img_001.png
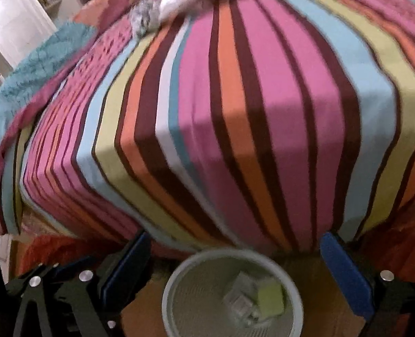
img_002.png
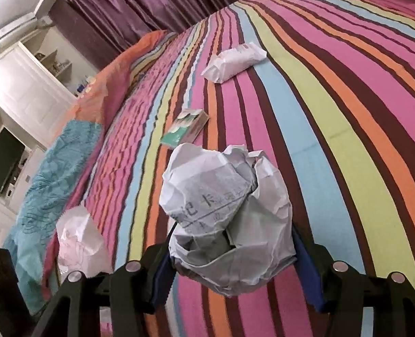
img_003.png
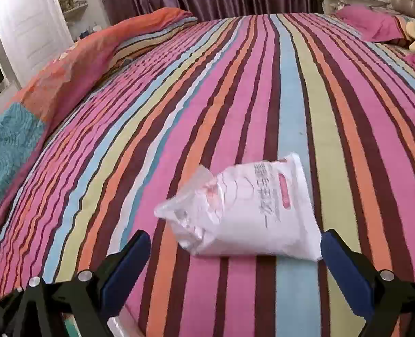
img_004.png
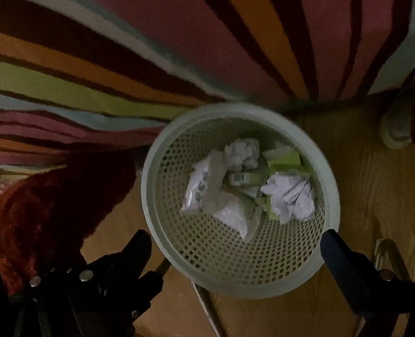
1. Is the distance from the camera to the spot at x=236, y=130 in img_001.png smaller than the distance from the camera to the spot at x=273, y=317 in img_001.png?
Yes
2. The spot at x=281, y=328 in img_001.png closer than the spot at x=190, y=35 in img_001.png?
No
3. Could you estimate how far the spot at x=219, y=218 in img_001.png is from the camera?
22.7cm
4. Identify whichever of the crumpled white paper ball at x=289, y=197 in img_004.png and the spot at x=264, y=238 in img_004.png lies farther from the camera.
The spot at x=264, y=238 in img_004.png
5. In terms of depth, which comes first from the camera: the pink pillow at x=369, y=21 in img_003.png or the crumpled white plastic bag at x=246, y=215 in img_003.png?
The crumpled white plastic bag
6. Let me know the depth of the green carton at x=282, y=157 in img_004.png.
33.8cm
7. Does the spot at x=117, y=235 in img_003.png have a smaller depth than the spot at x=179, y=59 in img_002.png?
Yes
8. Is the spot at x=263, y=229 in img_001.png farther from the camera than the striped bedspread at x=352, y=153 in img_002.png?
Yes
